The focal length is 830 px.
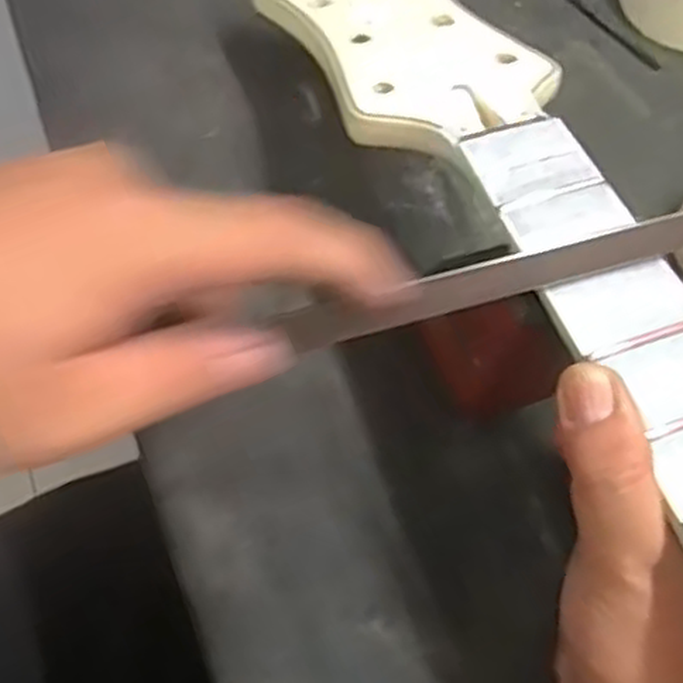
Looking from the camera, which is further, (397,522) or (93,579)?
(93,579)

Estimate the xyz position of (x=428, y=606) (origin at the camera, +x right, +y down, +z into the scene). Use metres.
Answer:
(0.035, 0.105, 0.330)

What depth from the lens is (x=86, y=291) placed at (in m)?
0.195

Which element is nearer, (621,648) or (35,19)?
(621,648)

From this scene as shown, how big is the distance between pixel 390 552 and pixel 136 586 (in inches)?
8.03

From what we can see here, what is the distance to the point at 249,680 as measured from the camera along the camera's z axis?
310 millimetres

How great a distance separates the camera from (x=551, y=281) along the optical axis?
26.9 cm

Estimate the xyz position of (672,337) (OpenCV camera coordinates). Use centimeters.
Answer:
(10.7, -0.1, 26.4)

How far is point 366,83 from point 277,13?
0.104 metres

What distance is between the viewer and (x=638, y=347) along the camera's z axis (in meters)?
0.261

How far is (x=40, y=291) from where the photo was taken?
191 millimetres

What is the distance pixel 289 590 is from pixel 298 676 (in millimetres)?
32

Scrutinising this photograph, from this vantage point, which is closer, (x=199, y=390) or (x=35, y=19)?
(x=199, y=390)

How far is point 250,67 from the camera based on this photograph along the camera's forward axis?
0.455 m

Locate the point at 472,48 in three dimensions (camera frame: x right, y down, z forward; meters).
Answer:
(0.058, -0.131, 0.365)

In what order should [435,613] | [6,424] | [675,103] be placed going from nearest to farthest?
[6,424] < [435,613] < [675,103]

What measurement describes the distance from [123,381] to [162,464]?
0.140 m

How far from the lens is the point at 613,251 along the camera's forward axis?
273 millimetres

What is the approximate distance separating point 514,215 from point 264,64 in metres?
0.221

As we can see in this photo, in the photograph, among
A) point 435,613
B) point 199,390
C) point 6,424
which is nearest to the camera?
point 6,424

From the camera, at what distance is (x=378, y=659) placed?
1.028ft

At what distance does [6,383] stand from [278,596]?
16.5 centimetres

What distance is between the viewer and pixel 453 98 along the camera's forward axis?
342 millimetres
